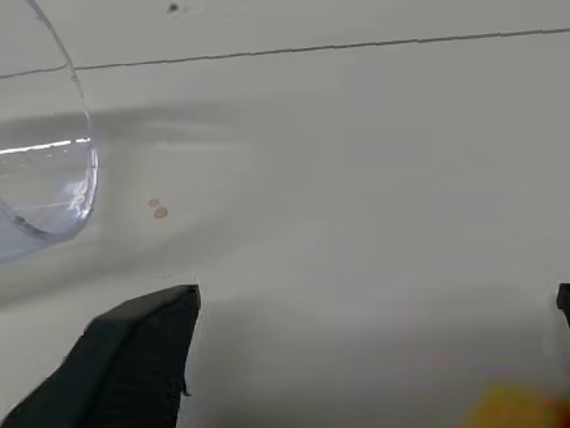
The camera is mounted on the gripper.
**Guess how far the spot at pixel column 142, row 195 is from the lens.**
130 mm

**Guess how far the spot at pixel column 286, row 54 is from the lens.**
158 mm

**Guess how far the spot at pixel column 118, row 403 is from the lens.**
66 mm

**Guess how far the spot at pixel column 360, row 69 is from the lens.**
150 mm

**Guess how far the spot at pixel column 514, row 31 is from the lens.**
157 mm

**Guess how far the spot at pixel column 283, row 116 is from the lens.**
141 mm

